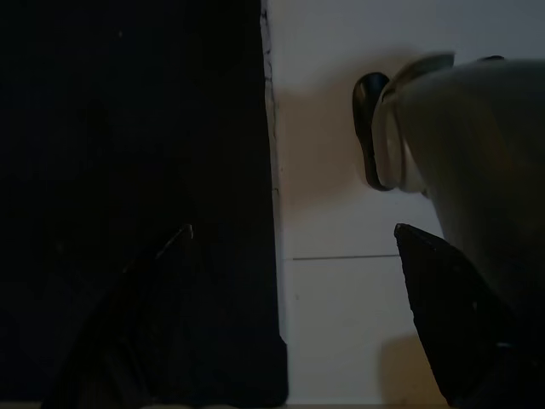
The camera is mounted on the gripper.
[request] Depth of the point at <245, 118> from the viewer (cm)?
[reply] approx. 54.8 cm
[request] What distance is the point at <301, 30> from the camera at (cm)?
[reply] approx. 54.2 cm
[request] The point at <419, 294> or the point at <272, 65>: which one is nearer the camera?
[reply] the point at <419, 294>
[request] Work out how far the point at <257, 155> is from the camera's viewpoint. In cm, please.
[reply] approx. 56.4 cm
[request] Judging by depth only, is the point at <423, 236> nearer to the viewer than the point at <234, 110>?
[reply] yep
